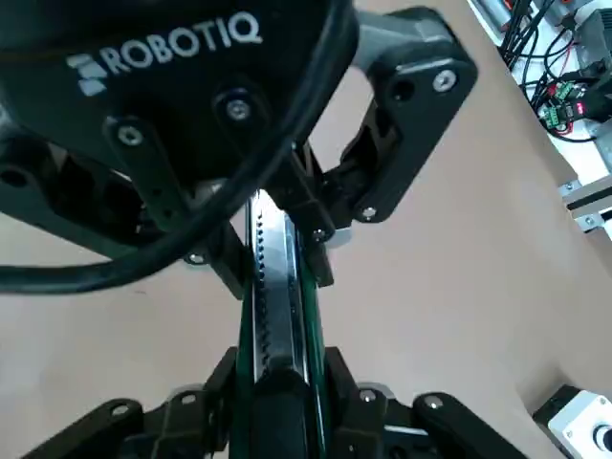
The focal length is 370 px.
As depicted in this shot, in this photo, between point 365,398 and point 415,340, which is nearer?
point 365,398

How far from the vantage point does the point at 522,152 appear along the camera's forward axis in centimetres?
59.3

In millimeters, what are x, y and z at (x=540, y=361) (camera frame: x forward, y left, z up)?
(521, -331, -186)

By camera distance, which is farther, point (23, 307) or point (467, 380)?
point (23, 307)

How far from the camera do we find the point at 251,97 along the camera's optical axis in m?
0.08

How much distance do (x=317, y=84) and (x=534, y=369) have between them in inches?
23.18

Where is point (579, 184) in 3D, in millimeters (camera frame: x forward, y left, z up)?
(580, -431, 74)

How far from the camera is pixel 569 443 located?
444 mm

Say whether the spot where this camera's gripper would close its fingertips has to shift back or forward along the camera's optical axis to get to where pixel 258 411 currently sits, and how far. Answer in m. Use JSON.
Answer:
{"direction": "back", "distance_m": 0.049}

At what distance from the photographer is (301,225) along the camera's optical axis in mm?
119

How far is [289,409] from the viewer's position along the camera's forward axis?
0.11 metres

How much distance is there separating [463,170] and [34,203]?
59.5 cm

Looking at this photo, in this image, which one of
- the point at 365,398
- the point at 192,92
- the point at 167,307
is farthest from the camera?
the point at 167,307

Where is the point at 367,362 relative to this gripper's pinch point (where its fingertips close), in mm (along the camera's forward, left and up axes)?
(372, -95, -133)

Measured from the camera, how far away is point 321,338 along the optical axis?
13.7 cm

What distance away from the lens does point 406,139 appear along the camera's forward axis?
0.10 meters

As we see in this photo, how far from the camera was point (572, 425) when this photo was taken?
0.45 m

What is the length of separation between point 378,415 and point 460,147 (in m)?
0.58

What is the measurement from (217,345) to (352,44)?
0.53m

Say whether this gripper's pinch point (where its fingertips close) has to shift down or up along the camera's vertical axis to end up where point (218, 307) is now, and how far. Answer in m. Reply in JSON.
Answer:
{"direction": "down", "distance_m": 0.059}

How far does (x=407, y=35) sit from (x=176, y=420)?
0.362 feet

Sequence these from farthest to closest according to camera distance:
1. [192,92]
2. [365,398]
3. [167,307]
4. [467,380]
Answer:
[167,307] > [467,380] > [365,398] > [192,92]

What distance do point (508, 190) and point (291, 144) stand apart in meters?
0.59

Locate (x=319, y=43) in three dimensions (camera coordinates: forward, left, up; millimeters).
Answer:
(73, -2, 37)

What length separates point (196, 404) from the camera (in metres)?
0.10

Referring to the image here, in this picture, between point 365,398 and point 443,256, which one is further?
point 443,256

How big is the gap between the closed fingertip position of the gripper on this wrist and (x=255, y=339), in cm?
3.4
